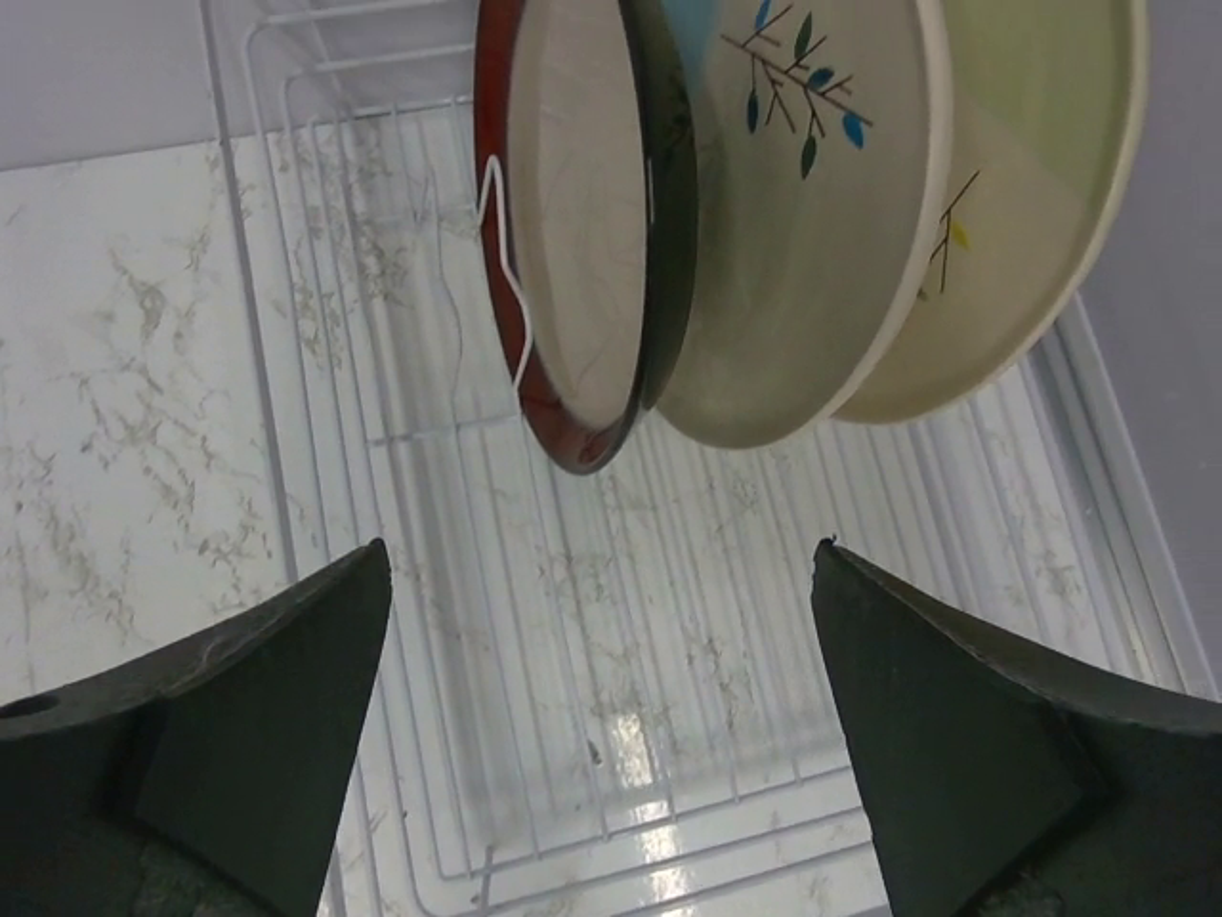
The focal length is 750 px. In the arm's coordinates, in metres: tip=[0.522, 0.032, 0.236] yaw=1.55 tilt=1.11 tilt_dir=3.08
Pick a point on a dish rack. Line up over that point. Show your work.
Dish rack: pixel (600, 721)
Going straight down, the gripper lands at: (564, 610)
Gap right in the picture: about 0.017 m
Gap up in the picture: about -0.051 m
Picture right, in the arm's axes = (cos(yaw), sin(yaw)) = (cos(1.55), sin(1.55)) = (0.021, 1.000)
Picture up, in the arm's axes = (-sin(yaw), cos(yaw)) = (-1.000, 0.021)
Move = gap right * picture right + gap up * picture up = 0.017 * (0.021, 1.000) + (-0.051) * (-1.000, 0.021) = (0.051, 0.016) m
New position = tip + move = (0.522, 0.032) + (0.051, 0.016) = (0.573, 0.048) m
Length of the move = sqrt(0.051^2 + 0.016^2) = 0.053 m
Lined up before the move (within 0.02 m)? 0.053 >= 0.02, so no
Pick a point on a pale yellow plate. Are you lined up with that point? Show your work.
Pale yellow plate: pixel (1051, 71)
Going straight down, the gripper lands at: (564, 610)
Gap right in the picture: about 0.143 m
Gap up in the picture: about 0.156 m
Picture right, in the arm's axes = (cos(yaw), sin(yaw)) = (cos(1.55), sin(1.55)) = (0.021, 1.000)
Picture up, in the arm's axes = (-sin(yaw), cos(yaw)) = (-1.000, 0.021)
Move = gap right * picture right + gap up * picture up = 0.143 * (0.021, 1.000) + 0.156 * (-1.000, 0.021) = (-0.153, 0.146) m
New position = tip + move = (0.522, 0.032) + (-0.153, 0.146) = (0.369, 0.178) m
Length of the move = sqrt((-0.153)^2 + 0.146^2) = 0.211 m
Lined up (within 0.02 m)? 0.211 >= 0.02, so no
